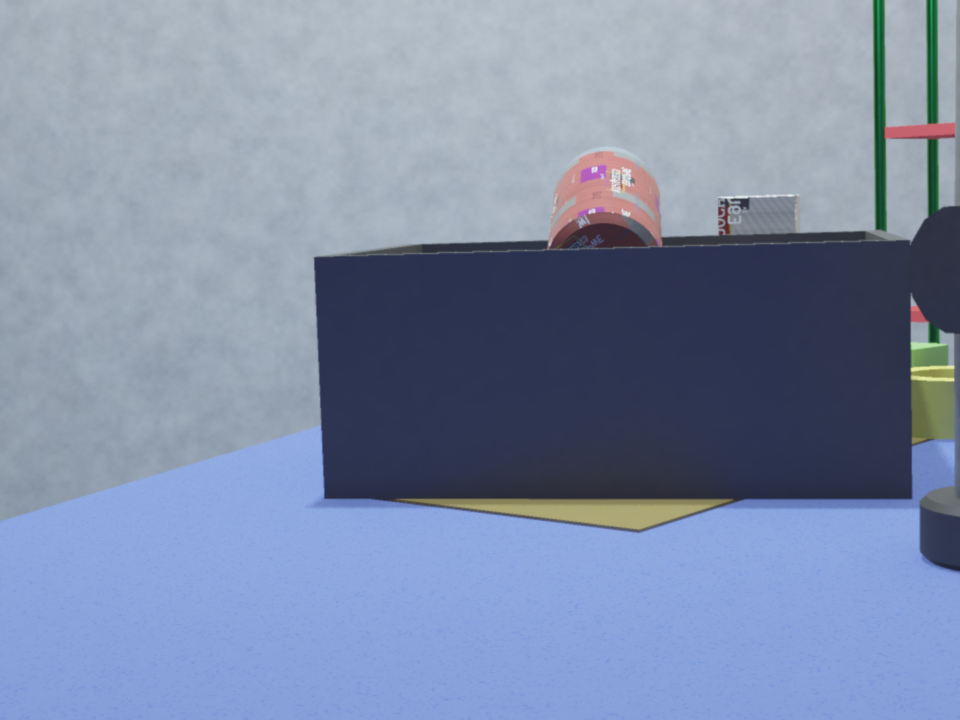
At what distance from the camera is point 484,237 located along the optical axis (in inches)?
148.96

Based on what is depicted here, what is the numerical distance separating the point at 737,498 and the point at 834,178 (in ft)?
9.30

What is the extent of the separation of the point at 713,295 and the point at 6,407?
3.06 metres

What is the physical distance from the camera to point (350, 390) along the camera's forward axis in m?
1.11

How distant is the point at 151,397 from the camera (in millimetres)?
3819

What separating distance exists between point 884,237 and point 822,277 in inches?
3.48

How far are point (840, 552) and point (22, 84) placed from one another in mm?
3205

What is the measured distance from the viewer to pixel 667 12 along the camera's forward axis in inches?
147.00

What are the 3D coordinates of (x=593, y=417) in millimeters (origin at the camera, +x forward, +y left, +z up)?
(1078, -77, -39)

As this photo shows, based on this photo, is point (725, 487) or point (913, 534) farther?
point (725, 487)

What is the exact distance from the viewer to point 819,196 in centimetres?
377.6

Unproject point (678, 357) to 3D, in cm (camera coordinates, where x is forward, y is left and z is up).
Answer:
(106.4, -13.3, 0.2)

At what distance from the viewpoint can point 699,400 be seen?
1064 millimetres

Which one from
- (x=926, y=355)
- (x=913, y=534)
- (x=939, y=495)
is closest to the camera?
(x=939, y=495)

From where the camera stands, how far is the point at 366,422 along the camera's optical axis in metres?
1.11

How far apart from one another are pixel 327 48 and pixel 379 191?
1.164 ft

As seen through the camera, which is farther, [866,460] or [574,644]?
[866,460]

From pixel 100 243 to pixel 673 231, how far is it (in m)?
1.36

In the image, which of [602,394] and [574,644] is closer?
[574,644]

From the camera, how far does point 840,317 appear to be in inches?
41.02

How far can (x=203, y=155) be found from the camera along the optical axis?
12.348 ft

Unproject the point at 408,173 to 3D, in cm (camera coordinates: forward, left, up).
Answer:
(376.9, 16.9, 44.1)

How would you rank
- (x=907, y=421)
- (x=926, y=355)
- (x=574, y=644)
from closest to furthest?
(x=574, y=644) → (x=907, y=421) → (x=926, y=355)
